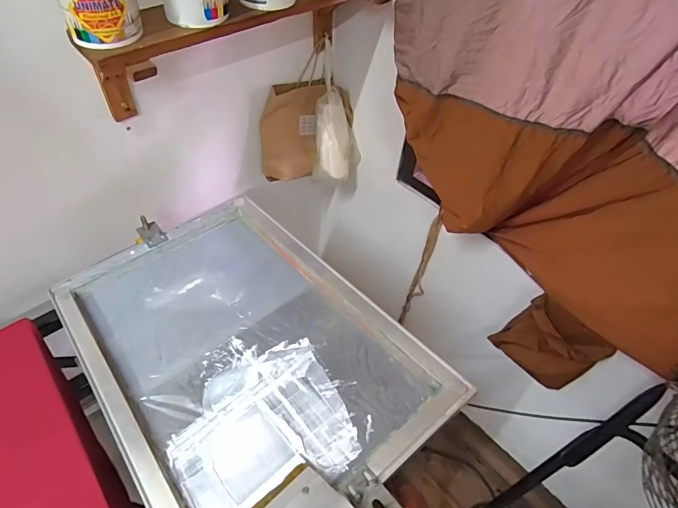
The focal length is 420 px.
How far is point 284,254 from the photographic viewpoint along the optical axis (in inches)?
34.41

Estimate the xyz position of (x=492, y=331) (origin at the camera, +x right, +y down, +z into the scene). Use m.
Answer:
(0.412, 0.211, 1.182)

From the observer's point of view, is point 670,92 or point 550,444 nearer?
point 670,92

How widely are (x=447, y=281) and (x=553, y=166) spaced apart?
1.801ft

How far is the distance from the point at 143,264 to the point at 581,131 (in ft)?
2.743

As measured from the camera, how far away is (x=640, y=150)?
2.144ft

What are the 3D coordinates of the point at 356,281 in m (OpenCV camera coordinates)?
(0.059, 0.103, 1.569)

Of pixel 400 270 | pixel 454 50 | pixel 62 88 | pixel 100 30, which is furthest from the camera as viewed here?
pixel 400 270

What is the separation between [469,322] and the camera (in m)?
1.253

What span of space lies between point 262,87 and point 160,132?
300 millimetres

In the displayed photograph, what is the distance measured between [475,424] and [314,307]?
1033 millimetres

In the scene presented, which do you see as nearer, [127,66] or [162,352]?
[127,66]

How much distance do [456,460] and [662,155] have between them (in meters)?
1.164

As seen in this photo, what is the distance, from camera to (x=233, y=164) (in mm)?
1161

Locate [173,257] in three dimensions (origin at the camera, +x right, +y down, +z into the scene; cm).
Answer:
(-36.2, 0.8, 88.2)

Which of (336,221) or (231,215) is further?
(336,221)

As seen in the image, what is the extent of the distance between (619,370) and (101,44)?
121.9 centimetres

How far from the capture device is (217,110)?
104.5 centimetres

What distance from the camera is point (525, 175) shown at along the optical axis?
2.557ft

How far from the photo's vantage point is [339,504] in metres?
0.514

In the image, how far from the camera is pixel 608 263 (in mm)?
749

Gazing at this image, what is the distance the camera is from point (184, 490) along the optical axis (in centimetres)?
56.6

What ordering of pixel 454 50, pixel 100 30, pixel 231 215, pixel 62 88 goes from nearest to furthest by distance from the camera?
pixel 100 30 < pixel 454 50 < pixel 62 88 < pixel 231 215
